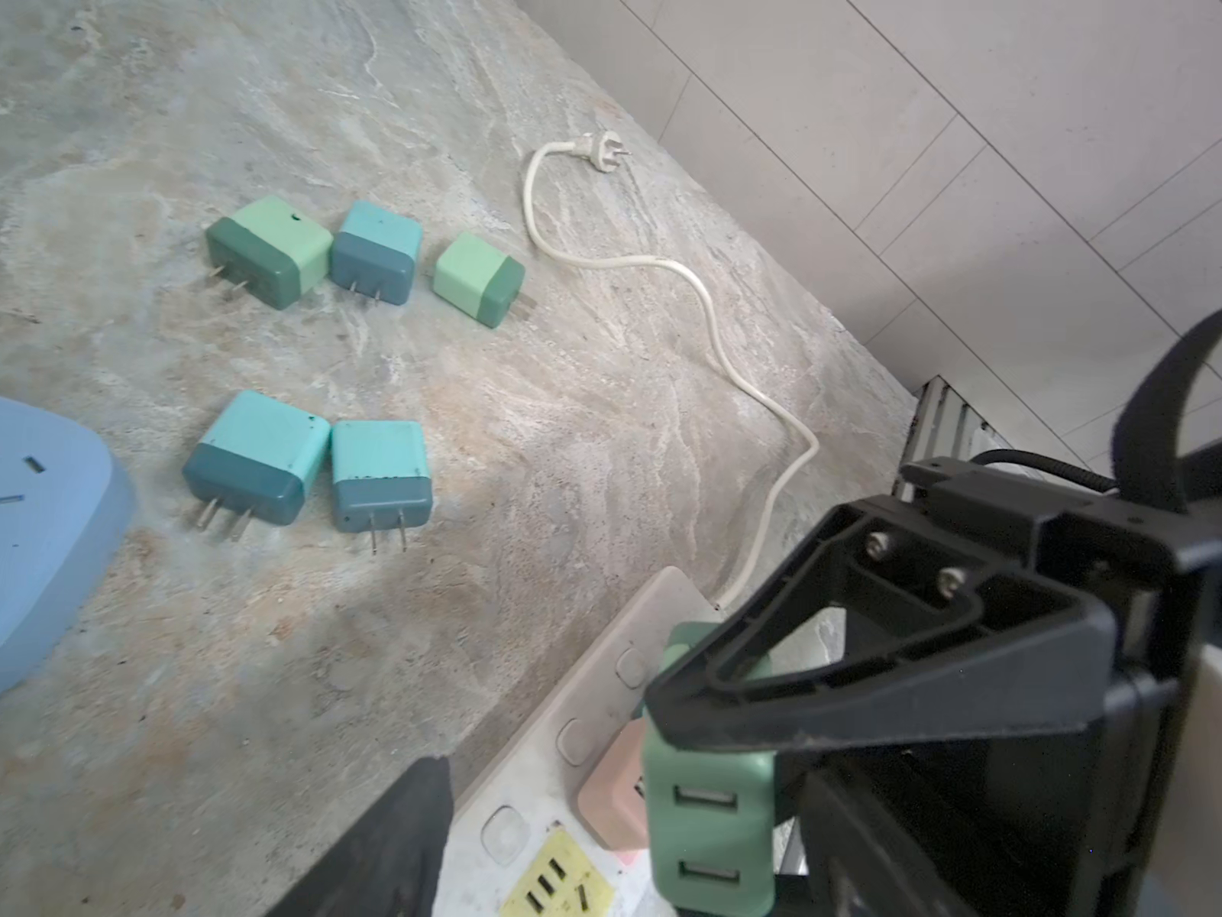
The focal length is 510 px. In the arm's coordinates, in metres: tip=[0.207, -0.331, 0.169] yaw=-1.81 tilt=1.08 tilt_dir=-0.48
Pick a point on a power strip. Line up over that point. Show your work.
Power strip: at (515, 807)
Where the gripper would land: (475, 811)
Offset right in the picture ≈ 0.015 m
Offset up in the picture ≈ 0.001 m
Picture right, in the arm's axes = (cos(yaw), sin(yaw)) = (cos(-1.81), sin(-1.81)) = (-0.237, -0.972)
Picture up, in the arm's axes = (-sin(yaw), cos(yaw)) = (0.972, -0.237)
Move = offset right × picture right + offset up × picture up = 0.015 × (-0.237, -0.972) + 0.001 × (0.972, -0.237) = (-0.003, -0.015) m
New position = tip + move = (0.207, -0.331) + (-0.003, -0.015) = (0.204, -0.346) m
Distance to move = √((-0.003)² + (-0.015)²) = 0.015 m
Already lined up (within 0.02 m)? 0.015 < 0.02, so yes
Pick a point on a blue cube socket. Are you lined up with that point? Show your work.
Blue cube socket: at (378, 240)
Where the gripper would land: (475, 811)
Offset right in the picture ≈ -0.097 m
Offset up in the picture ≈ 0.264 m
Picture right, in the arm's axes = (cos(yaw), sin(yaw)) = (cos(-1.81), sin(-1.81)) = (-0.237, -0.972)
Picture up, in the arm's axes = (-sin(yaw), cos(yaw)) = (0.972, -0.237)
Move = offset right × picture right + offset up × picture up = -0.097 × (-0.237, -0.972) + 0.264 × (0.972, -0.237) = (0.280, 0.032) m
New position = tip + move = (0.207, -0.331) + (0.280, 0.032) = (0.487, -0.299) m
Distance to move = √(0.280² + 0.032²) = 0.282 m
Lined up (within 0.02 m)? 0.282 ≥ 0.02, so no
